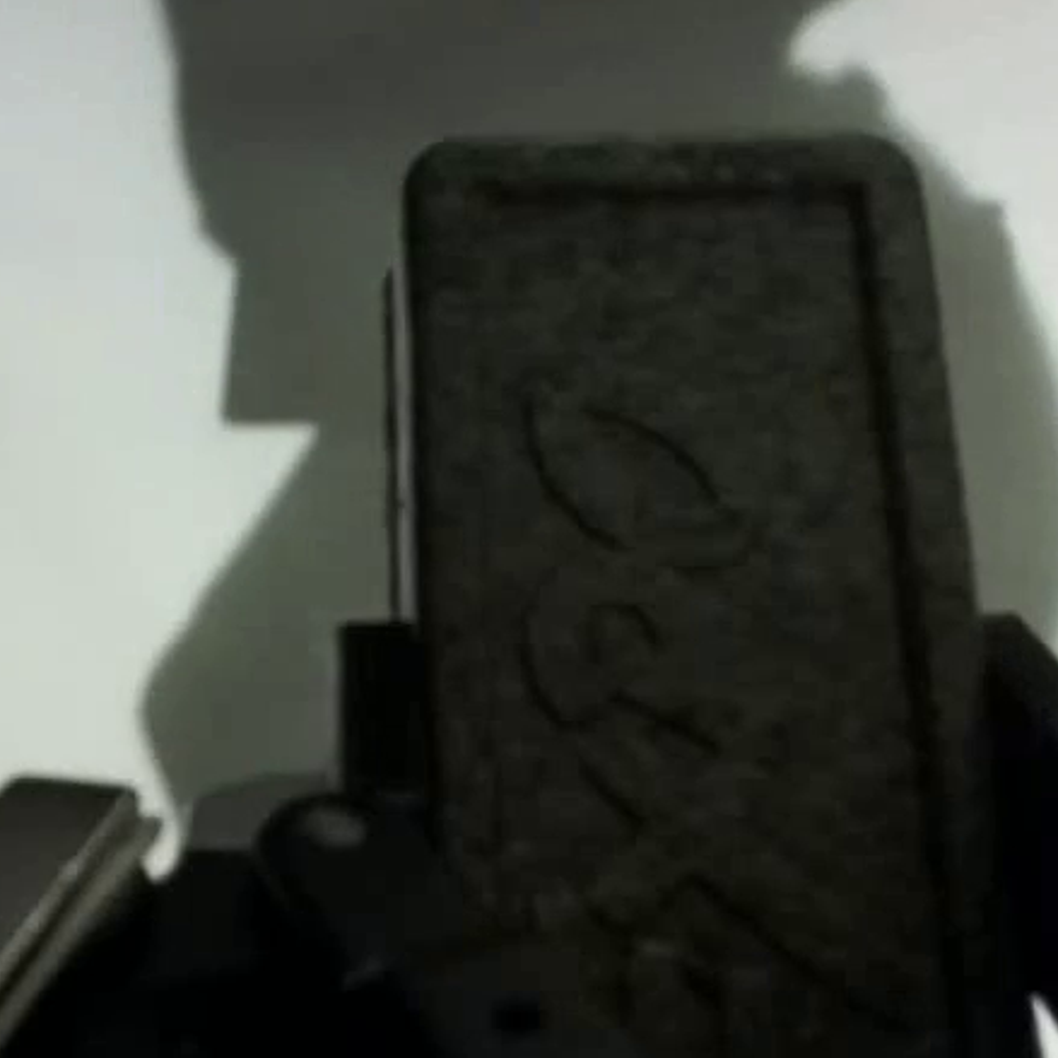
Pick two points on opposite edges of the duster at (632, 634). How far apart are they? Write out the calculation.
True size ≈ 4.9 cm
Edge pixels: (423, 662), (974, 589)
Size in pixels = sqrt((974 - 423)^2 + (662 - 589)^2) = 556 px
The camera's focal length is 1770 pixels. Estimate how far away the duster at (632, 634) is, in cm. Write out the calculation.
Depth = focal length * true size / size in pixels = 1770 * 4.9 / 556 = 15.6 cm
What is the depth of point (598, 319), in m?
0.17
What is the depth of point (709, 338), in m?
0.17
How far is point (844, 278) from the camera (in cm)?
16.7
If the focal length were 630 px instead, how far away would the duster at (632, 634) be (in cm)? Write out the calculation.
Depth = focal length * true size / size in pixels = 630 * 4.9 / 556 = 5.6 cm
